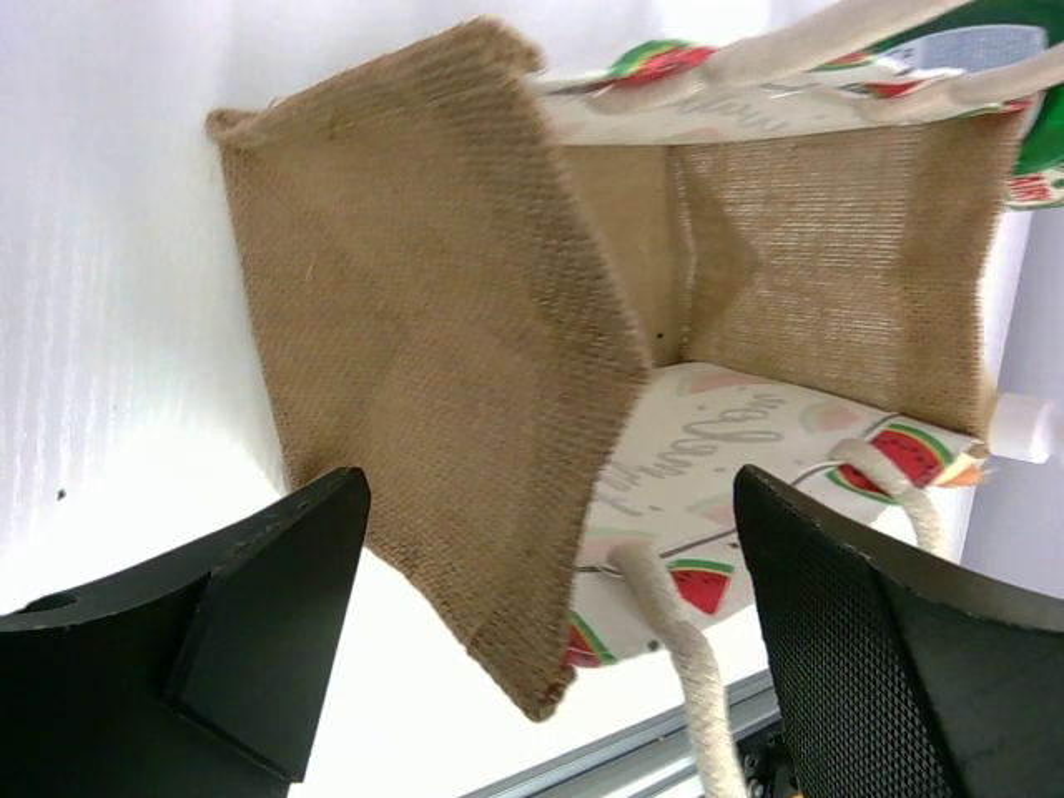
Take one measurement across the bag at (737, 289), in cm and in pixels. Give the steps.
Physical span: about 25.9 cm
Edges: (284, 448), (1000, 198)
Span in the image = sqrt((1000 - 284)^2 + (448 - 198)^2) = 758 px
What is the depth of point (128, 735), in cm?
6.9
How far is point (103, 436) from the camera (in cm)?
20.3
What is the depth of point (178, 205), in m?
0.204
